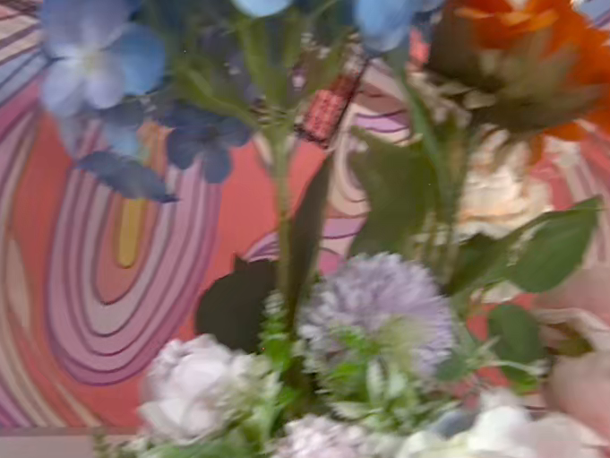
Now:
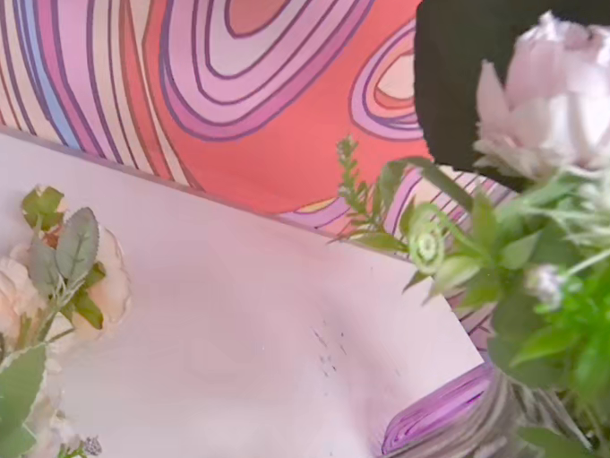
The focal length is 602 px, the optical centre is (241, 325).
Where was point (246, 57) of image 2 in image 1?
[120, 317]
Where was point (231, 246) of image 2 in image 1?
out of view
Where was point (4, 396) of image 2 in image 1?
out of view
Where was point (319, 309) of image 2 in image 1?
out of view
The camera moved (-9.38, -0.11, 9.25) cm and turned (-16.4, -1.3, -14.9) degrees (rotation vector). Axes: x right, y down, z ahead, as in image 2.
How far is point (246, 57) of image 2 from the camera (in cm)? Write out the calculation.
In image 1: (120, 317)
Lens distortion: small, but non-square pixels can throw off triangulation
Estimated depth ≈ 54.7 cm
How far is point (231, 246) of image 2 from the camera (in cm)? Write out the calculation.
In image 1: out of view, so can't triangulate
Estimated depth ≈ 56.8 cm
